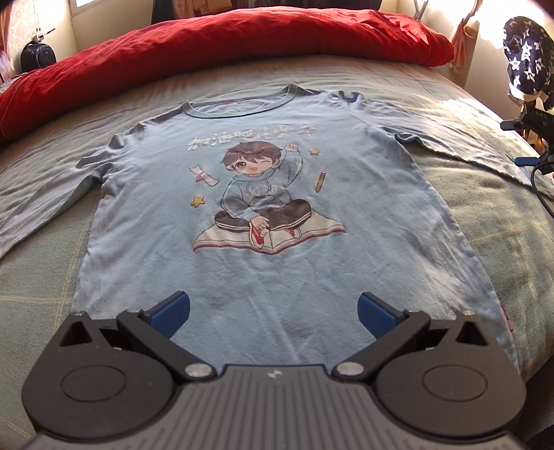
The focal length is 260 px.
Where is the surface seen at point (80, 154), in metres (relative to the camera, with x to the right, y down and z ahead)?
(-0.345, -0.141, 0.348)

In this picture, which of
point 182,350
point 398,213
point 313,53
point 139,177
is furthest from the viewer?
point 313,53

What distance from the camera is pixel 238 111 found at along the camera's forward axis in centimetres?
37.2

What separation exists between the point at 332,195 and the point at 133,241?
196 mm

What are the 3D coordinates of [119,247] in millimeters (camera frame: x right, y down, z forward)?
(-147, 13, 214)

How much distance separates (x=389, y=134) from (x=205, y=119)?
10.54 inches

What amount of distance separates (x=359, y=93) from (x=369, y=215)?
276 millimetres

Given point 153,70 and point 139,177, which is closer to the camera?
point 139,177

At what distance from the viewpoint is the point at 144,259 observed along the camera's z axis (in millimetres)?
205

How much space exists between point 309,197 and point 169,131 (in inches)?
9.95

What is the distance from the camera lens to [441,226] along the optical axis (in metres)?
0.213

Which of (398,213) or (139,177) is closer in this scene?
(398,213)

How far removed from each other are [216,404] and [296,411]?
18 mm

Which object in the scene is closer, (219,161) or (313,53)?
(219,161)

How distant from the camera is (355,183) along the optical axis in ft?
0.827

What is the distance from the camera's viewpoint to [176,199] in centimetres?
24.8

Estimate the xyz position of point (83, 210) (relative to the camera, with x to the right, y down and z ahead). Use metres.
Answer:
(-0.233, -0.028, 0.252)

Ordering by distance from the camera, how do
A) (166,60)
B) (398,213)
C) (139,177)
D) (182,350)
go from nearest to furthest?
(182,350) → (398,213) → (139,177) → (166,60)

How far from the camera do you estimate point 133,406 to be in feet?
0.138

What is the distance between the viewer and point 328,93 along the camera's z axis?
15.64 inches

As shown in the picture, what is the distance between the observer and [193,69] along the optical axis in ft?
1.850

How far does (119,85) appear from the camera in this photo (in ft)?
1.710

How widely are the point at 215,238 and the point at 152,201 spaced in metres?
0.093
